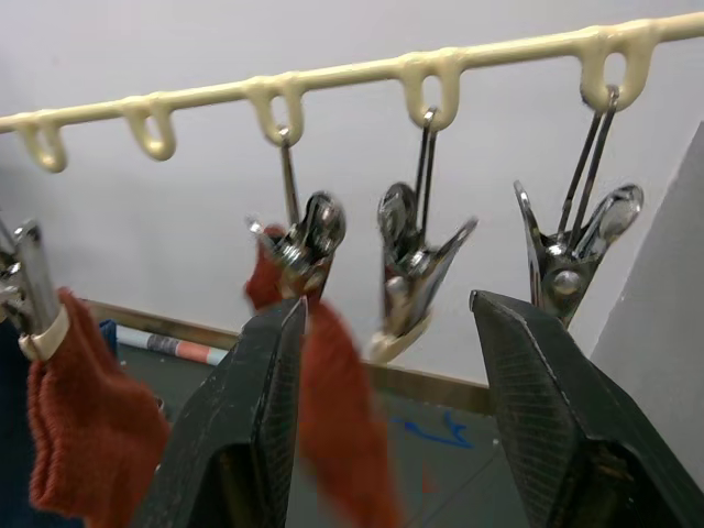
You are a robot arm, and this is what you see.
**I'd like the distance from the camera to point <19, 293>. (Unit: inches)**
Maybe 6.5 in.

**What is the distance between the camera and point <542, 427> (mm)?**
The depth is 68 mm.

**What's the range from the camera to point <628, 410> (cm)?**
It's about 6.3 cm away.

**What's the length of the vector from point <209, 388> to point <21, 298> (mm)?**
147 mm

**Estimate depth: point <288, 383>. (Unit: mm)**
I'd say 77 mm.

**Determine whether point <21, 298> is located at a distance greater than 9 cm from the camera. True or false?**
true

